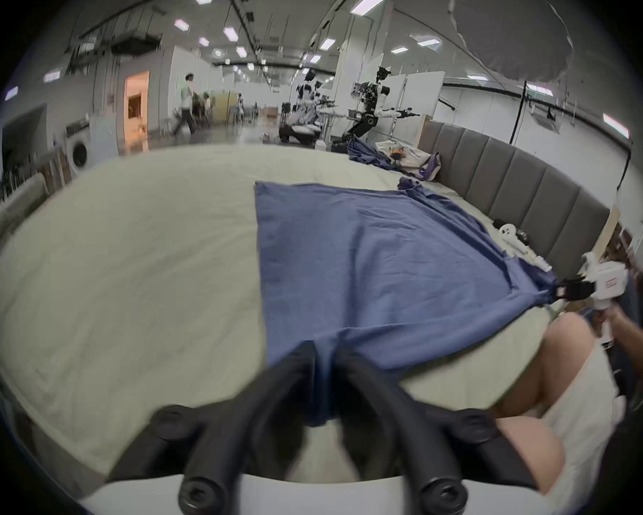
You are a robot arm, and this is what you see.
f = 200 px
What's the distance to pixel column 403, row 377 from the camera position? Depth: 5.9 inches.
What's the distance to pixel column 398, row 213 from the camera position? Depth: 16.9 inches.
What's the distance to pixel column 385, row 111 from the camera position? Depth: 80.2 inches.
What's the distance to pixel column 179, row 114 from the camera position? Depth: 156.7 inches.
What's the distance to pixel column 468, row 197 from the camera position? Depth: 30.5 inches.
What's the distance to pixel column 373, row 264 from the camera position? Depth: 10.8 inches.
